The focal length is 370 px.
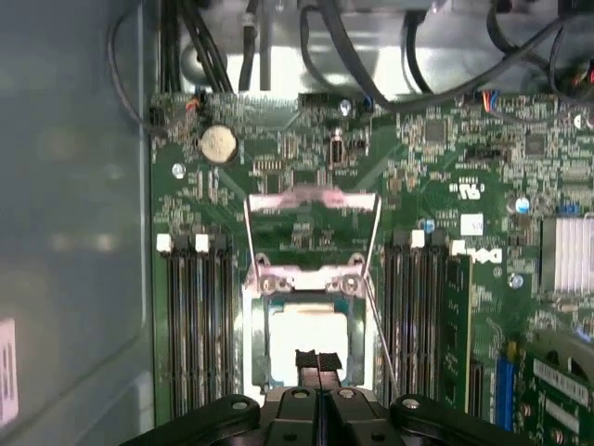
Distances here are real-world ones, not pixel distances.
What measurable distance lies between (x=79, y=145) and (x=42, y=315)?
0.219 feet

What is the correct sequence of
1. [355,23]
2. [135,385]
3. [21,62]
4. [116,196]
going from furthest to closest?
1. [355,23]
2. [135,385]
3. [116,196]
4. [21,62]

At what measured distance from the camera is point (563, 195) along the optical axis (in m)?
0.212

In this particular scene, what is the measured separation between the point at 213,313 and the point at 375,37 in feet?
0.629

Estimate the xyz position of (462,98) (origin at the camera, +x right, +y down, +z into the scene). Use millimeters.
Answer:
(96, -74, 210)

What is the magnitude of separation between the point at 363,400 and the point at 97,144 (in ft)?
0.487

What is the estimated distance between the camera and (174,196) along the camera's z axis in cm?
21.2

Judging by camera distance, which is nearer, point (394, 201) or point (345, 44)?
point (345, 44)

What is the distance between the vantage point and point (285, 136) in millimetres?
211

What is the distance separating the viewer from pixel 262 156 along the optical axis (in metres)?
0.211

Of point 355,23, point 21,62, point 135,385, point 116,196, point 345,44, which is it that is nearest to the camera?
point 21,62

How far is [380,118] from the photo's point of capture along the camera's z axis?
21.1cm

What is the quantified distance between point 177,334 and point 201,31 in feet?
0.585

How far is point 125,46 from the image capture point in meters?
0.185

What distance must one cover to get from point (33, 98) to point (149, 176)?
0.308 ft

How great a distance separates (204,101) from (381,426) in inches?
6.81

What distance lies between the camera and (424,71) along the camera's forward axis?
222 millimetres

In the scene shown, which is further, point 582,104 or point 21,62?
point 582,104

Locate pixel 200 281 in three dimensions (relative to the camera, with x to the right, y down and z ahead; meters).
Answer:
(-0.056, 0.031, 0.212)

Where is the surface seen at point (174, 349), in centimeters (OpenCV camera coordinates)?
(-7.2, 7.2, 21.4)

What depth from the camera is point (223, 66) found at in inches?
8.64

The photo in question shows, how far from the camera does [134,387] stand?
20.1 centimetres

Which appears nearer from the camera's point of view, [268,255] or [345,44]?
[345,44]
